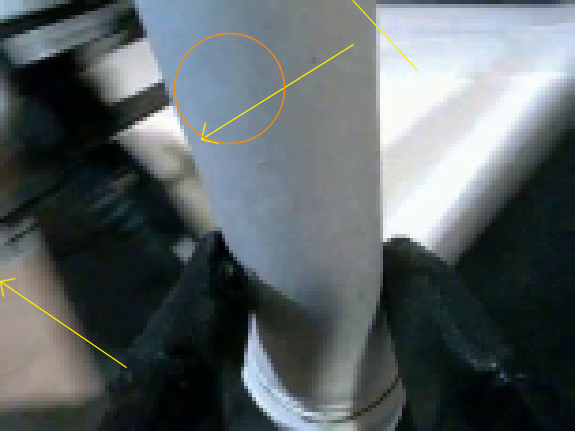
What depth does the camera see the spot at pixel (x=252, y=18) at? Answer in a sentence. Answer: The distance between the lens and the spot at pixel (x=252, y=18) is 2.0 in.
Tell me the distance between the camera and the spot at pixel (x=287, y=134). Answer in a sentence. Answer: The estimated depth of the spot at pixel (x=287, y=134) from the camera is 2.3 in.
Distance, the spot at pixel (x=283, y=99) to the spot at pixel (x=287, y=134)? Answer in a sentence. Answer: distance from the spot at pixel (x=283, y=99) to the spot at pixel (x=287, y=134) is roughly 0.2 in
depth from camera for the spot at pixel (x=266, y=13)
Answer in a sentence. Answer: The spot at pixel (x=266, y=13) appears at a camera distance of 2.0 in.
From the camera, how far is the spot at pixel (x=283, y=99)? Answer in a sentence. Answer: The depth of the spot at pixel (x=283, y=99) is 2.2 in.
